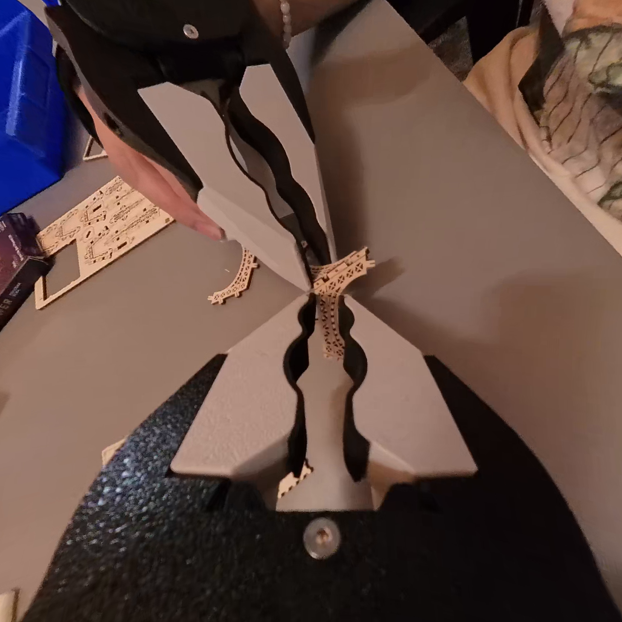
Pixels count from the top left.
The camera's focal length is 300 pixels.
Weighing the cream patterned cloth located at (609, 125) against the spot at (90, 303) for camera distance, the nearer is the cream patterned cloth located at (609, 125).
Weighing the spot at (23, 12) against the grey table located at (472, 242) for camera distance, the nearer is the grey table located at (472, 242).
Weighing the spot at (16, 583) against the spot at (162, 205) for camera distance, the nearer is the spot at (162, 205).
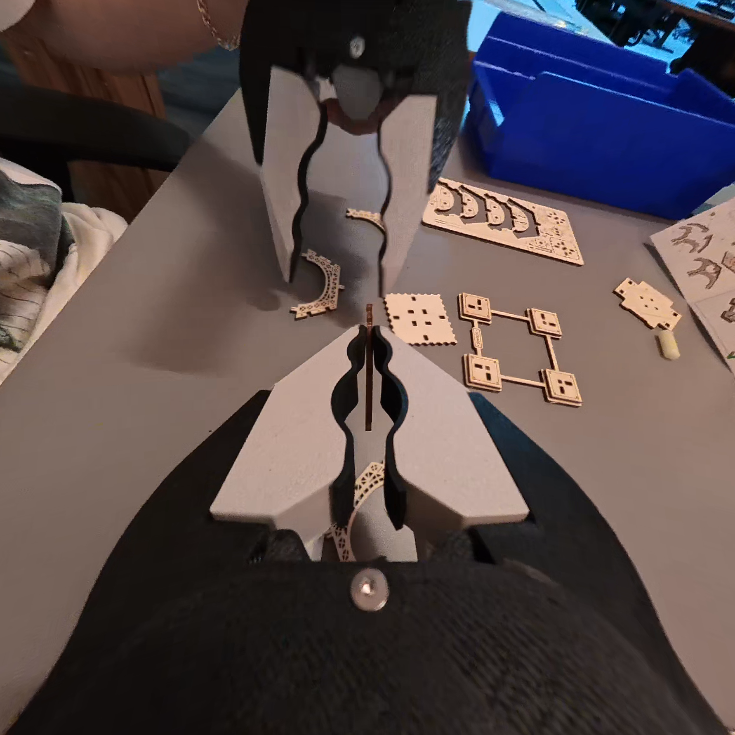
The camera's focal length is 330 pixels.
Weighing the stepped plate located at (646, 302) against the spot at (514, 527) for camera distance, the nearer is the spot at (514, 527).
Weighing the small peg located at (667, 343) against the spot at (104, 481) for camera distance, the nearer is the spot at (104, 481).
